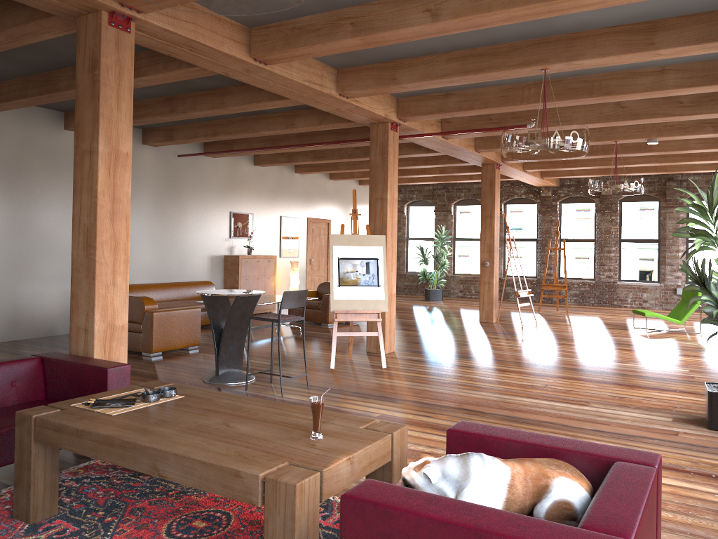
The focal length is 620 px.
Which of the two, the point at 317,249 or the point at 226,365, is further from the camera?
the point at 317,249

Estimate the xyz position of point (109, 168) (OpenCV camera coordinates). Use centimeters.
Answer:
(-182, -52, 453)

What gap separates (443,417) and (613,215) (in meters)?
11.9

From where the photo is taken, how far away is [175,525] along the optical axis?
3058mm

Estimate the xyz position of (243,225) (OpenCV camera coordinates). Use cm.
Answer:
(-241, -32, 1296)

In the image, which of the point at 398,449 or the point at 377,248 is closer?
the point at 398,449

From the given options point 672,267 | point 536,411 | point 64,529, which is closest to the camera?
point 64,529

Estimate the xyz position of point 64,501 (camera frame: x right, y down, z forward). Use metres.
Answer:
(-1.57, 1.39, 3.31)

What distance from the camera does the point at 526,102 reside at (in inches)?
288

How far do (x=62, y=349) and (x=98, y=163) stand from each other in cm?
469

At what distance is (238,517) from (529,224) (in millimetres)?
14629

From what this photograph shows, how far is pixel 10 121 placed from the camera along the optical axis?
876 cm

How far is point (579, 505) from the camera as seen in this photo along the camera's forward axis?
2.21 m

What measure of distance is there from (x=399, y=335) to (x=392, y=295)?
6.25ft

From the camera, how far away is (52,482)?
10.3ft

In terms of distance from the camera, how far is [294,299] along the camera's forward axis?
5.96 metres

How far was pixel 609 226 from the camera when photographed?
50.8 feet

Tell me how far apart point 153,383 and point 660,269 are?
14.0 meters

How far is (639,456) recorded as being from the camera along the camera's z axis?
2453mm

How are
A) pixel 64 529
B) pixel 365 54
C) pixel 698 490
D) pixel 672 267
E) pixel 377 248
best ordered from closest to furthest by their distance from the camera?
pixel 64 529, pixel 698 490, pixel 365 54, pixel 377 248, pixel 672 267

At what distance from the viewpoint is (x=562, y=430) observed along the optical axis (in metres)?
4.87

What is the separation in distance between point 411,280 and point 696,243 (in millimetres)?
13452
